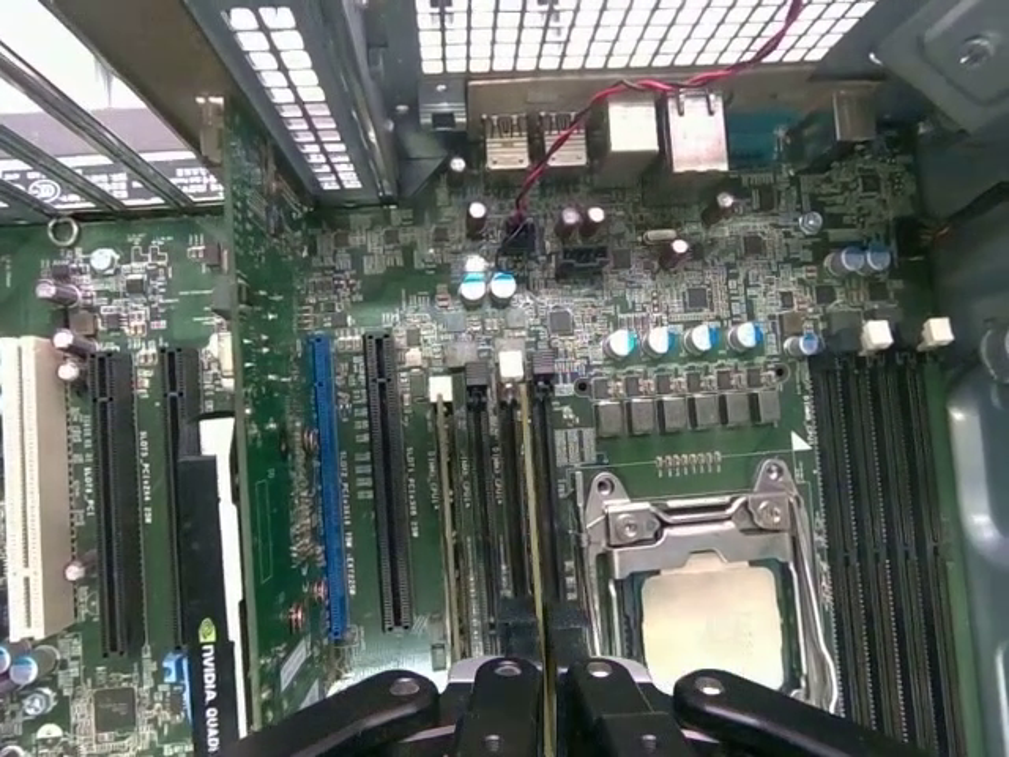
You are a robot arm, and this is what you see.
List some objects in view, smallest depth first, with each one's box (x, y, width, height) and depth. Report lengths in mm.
- red cable: [516, 0, 286, 211]; 174 mm
- white expansion slot: [0, 336, 74, 304]; 176 mm
- cylindrical capacitor: [9, 645, 51, 41]; 179 mm
- cylindrical capacitor: [52, 328, 44, 30]; 181 mm
- black RAM slot: [88, 352, 57, 304]; 184 mm
- black expansion slot: [159, 347, 43, 301]; 185 mm
- cylindrical capacitor: [35, 279, 45, 29]; 187 mm
- blue expansion slot: [306, 334, 41, 306]; 189 mm
- cylindrical capacitor: [465, 200, 24, 38]; 190 mm
- cylindrical capacitor: [555, 207, 27, 33]; 192 mm
- black RAM slot: [363, 331, 50, 300]; 192 mm
- cylindrical capacitor: [580, 207, 27, 31]; 193 mm
- cylindrical capacitor: [489, 271, 28, 35]; 194 mm
- cylindrical capacitor: [604, 328, 33, 32]; 196 mm
- cylindrical capacitor: [683, 325, 33, 31]; 196 mm
- cylindrical capacitor: [643, 326, 32, 32]; 197 mm
- cylindrical capacitor: [727, 322, 34, 30]; 197 mm
- cylindrical capacitor: [784, 333, 39, 25]; 199 mm
- cylindrical capacitor: [825, 246, 41, 32]; 202 mm
- black expansion slot: [810, 353, 153, 401]; 204 mm

